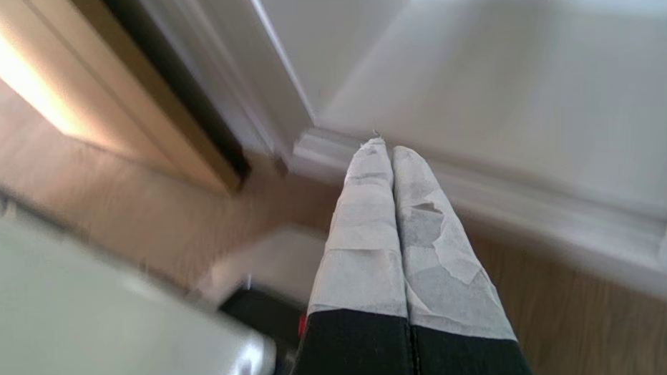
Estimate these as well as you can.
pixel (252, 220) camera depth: 109cm
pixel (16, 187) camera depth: 153cm
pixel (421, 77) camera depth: 106cm
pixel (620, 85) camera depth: 85cm
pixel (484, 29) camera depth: 105cm
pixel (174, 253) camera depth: 113cm
